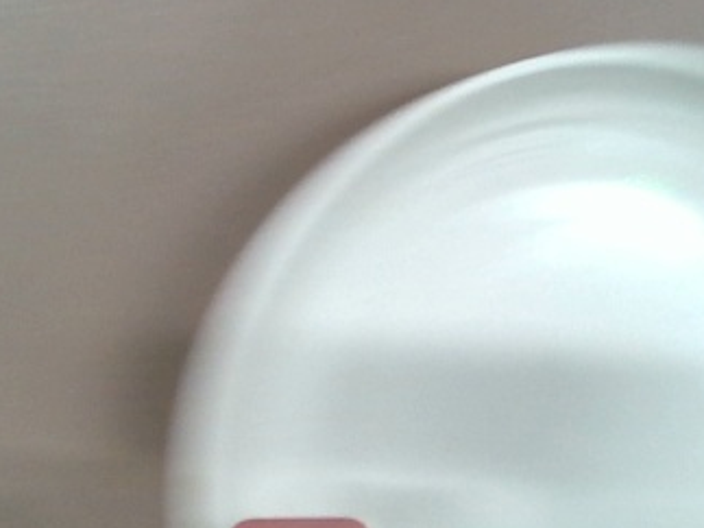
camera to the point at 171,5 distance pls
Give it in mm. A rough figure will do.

199mm.

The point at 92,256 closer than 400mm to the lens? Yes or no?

Yes.

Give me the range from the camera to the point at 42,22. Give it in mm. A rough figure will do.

196mm.

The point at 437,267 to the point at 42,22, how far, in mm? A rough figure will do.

110mm.

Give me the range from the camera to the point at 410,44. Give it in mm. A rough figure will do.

207mm.

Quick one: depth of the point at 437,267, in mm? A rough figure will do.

209mm.

